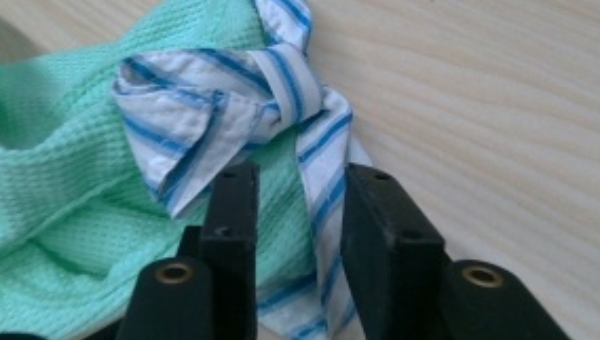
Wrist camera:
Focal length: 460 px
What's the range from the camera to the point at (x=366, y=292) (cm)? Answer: 8.3
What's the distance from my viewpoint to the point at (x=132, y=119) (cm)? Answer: 11.1
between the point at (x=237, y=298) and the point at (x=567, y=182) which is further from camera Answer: point at (x=567, y=182)
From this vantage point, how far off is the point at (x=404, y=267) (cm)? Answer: 7.3
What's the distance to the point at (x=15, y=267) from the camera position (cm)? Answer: 11.8
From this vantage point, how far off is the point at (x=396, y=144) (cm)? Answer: 16.4
